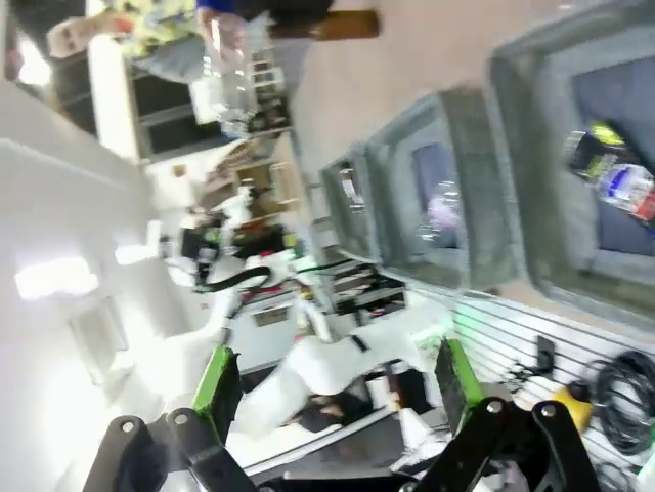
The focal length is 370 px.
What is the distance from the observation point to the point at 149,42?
3.311 feet

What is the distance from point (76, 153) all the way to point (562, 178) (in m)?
3.76

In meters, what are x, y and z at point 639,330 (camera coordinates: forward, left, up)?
(0.194, -0.222, -0.055)

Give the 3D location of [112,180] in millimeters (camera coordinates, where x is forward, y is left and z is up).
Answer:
(3694, 2471, 828)

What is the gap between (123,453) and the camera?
77 millimetres

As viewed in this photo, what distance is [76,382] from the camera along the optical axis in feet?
6.40

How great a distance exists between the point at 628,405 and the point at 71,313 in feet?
9.59

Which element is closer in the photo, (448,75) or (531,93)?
(531,93)

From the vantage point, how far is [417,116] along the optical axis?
444mm

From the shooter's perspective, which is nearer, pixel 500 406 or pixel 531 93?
pixel 500 406

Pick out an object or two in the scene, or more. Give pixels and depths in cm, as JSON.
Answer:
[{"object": "basket", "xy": [517, 134], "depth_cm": 28.8}, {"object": "black can", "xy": [614, 174], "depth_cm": 21.8}]

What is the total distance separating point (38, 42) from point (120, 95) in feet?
5.06

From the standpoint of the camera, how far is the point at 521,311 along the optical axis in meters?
0.63

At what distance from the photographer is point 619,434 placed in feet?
1.28

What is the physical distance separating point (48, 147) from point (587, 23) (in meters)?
3.35

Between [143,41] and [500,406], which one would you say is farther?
[143,41]

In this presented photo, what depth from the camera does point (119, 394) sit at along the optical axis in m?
2.47

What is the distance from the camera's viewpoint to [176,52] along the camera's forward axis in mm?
1107
